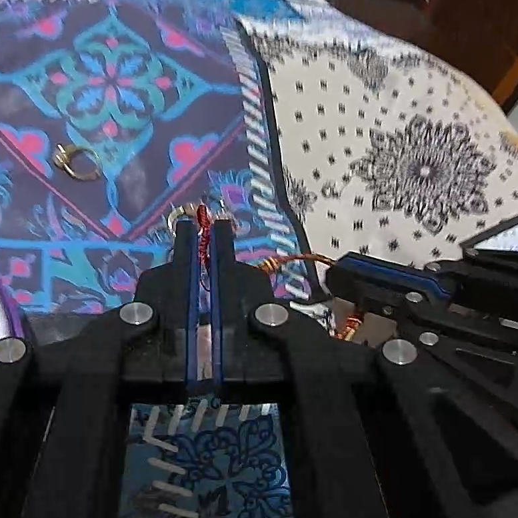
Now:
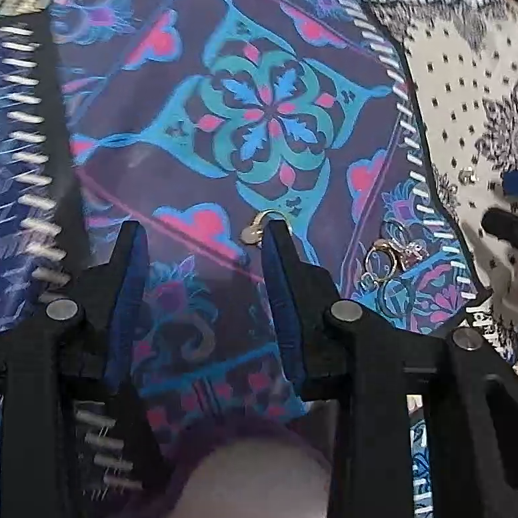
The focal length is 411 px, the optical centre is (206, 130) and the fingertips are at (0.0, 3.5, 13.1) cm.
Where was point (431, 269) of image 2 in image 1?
[250, 250]
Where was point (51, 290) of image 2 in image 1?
out of view
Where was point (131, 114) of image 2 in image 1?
[7, 63]
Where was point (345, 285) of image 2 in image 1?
[136, 228]
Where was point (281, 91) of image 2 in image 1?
[124, 69]
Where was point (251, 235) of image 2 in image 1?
[58, 159]
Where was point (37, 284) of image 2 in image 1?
out of view
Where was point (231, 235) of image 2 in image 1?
[47, 156]
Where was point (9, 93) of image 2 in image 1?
out of view
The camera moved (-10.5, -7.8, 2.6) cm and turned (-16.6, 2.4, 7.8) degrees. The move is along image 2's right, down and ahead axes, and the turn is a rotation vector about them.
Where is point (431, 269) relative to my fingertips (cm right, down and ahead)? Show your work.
Same point in image 1: (250, 250)
Lens distortion: too large to triangulate
Depth ≈ 19.0 cm
Right of the camera ≈ 12.3 cm
Down from the camera ≈ 7.6 cm
From the fingertips = (right, down, depth) − fingertips = (12.3, 7.6, 19.0) − (0.0, 3.5, 13.1) = (12.3, 4.1, 5.9) cm
If I closed now, would that point be between the fingertips? no
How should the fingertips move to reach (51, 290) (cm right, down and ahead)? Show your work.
Same point in image 1: out of view, so can't triangulate
Depth ≈ 14.0 cm
Right of the camera ≈ -5.9 cm
Down from the camera ≈ 6.1 cm
From the fingertips = (right, down, depth) − fingertips = (-5.9, 6.1, 14.0) − (0.0, 3.5, 13.1) = (-5.9, 2.6, 0.9) cm
If I closed now, would that point be between the fingertips? no
